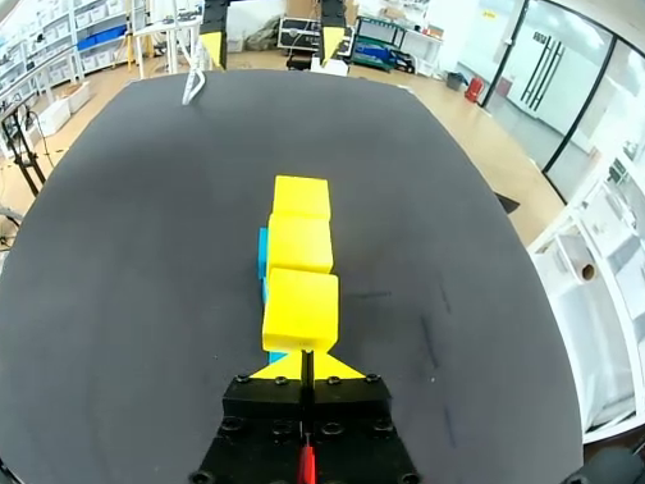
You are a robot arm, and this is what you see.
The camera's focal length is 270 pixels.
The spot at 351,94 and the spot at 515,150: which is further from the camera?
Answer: the spot at 515,150
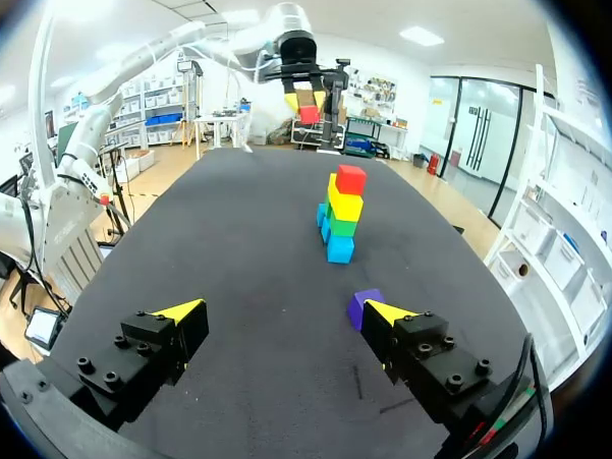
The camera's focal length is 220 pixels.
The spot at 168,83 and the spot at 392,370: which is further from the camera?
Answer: the spot at 168,83
